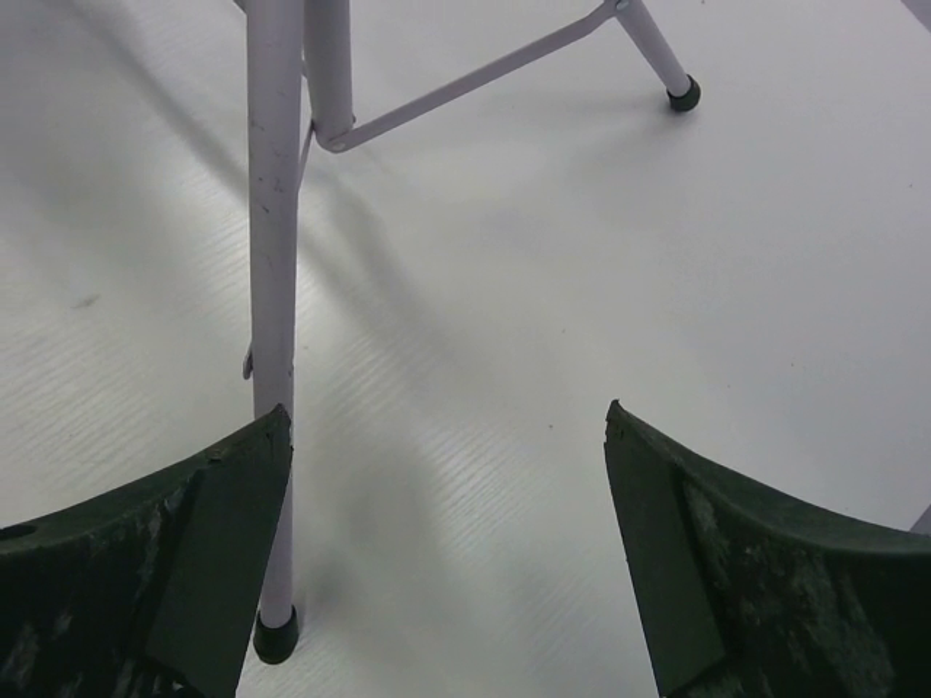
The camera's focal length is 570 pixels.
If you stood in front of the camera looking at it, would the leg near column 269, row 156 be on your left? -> no
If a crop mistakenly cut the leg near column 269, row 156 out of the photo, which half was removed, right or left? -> left
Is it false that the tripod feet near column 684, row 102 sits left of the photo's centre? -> yes
